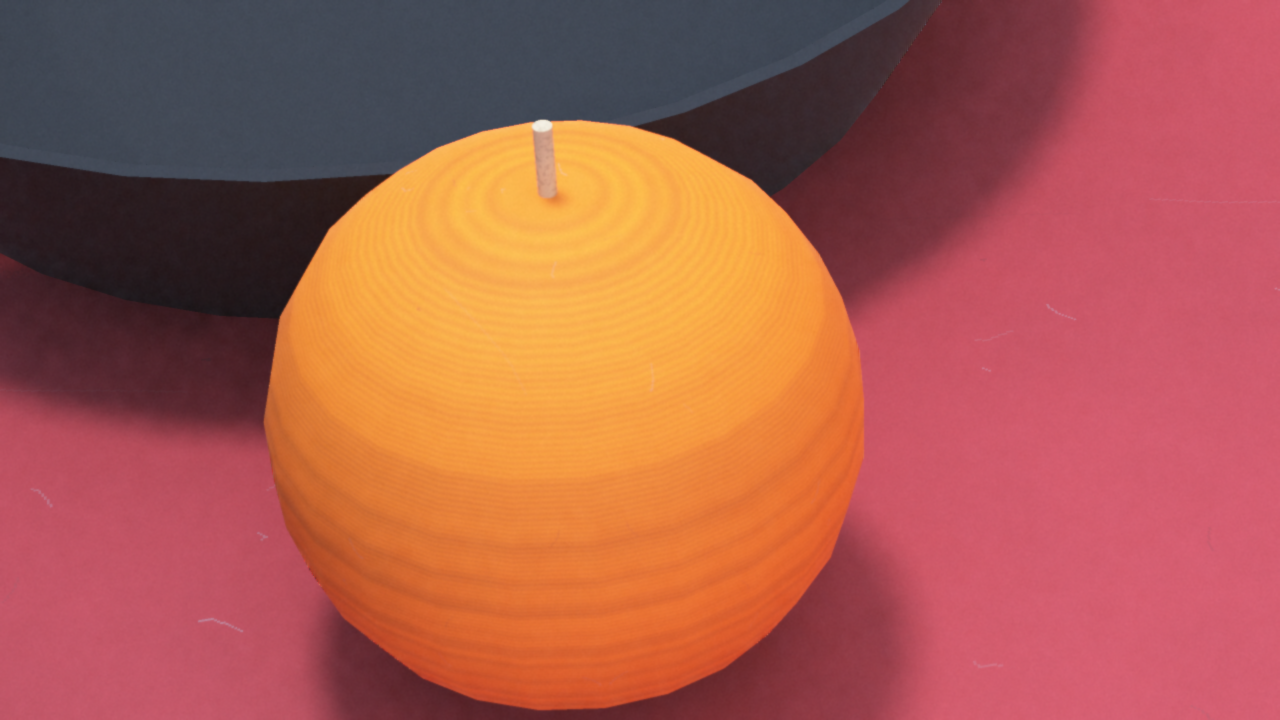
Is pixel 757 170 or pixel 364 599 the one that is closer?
pixel 364 599

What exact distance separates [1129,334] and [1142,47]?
0.081 metres

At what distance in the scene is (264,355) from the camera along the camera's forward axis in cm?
46.4

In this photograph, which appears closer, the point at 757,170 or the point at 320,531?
the point at 320,531

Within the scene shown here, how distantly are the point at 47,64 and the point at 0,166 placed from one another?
0.305ft

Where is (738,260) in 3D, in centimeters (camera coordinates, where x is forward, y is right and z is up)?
(36.8, 1.2, 1.2)

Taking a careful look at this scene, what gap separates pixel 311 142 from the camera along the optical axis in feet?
1.646

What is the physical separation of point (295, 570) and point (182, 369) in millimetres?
52

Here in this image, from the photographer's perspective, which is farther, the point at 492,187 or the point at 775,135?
the point at 775,135

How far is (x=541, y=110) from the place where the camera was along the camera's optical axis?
506mm

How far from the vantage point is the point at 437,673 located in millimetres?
379

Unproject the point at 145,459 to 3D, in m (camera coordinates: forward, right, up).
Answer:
(0.446, -0.075, -0.015)

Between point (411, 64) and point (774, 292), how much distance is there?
0.544ft

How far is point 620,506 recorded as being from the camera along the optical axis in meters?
0.356

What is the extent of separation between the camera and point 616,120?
43.1 cm

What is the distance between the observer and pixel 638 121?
430 mm

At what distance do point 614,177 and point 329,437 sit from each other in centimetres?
4.9

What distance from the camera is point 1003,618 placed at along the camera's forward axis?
411 mm

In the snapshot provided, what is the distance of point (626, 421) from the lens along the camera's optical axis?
1.163 ft

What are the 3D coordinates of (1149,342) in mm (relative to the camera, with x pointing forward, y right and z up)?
(456, 79, 3)

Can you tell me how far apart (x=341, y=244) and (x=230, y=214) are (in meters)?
0.062
